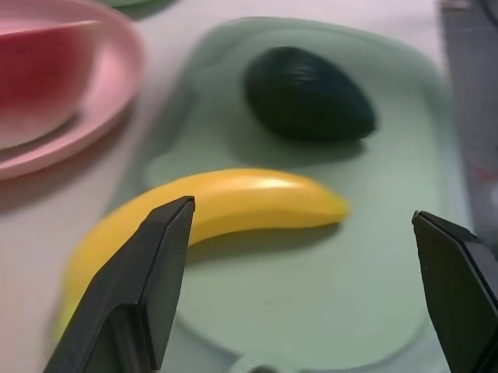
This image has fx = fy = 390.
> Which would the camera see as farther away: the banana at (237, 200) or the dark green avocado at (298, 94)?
The dark green avocado sits farther back.
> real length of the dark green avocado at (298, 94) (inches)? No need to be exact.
Probably 3 inches.
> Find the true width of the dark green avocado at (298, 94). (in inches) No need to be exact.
That'd be about 2 inches.
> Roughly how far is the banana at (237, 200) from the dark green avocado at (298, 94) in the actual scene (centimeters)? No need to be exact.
About 8 centimeters.
